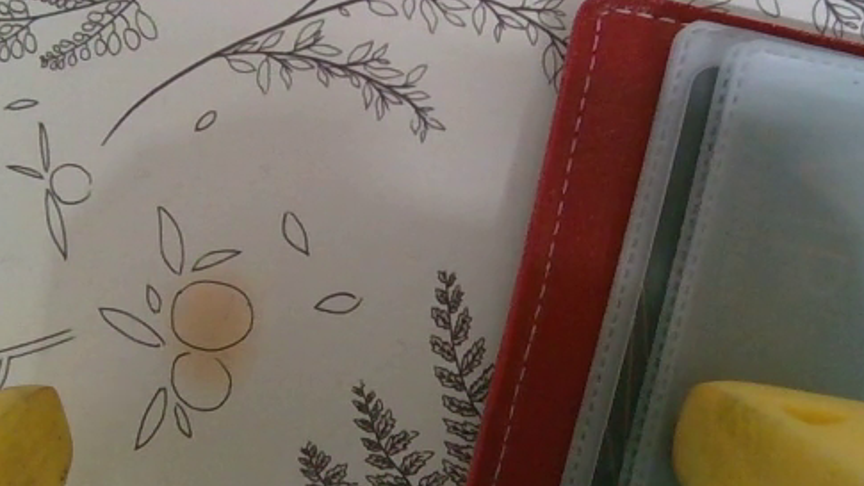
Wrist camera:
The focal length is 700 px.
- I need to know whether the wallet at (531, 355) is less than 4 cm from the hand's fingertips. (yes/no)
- yes
